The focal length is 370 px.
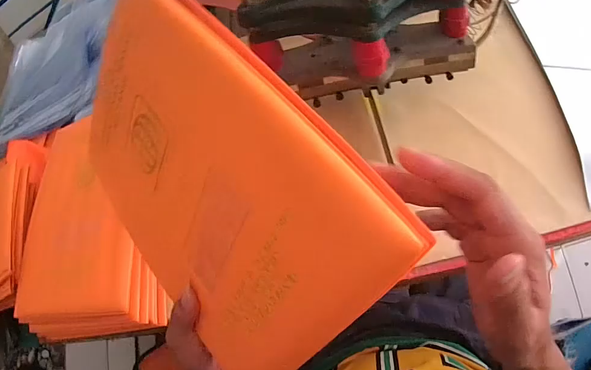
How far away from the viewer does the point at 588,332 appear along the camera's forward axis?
1.723 ft

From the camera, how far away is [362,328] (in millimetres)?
487

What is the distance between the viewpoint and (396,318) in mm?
473

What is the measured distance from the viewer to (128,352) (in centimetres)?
128.1

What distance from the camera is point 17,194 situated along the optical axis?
518mm

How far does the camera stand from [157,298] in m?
0.41

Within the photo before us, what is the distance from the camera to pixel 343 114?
1.614 ft
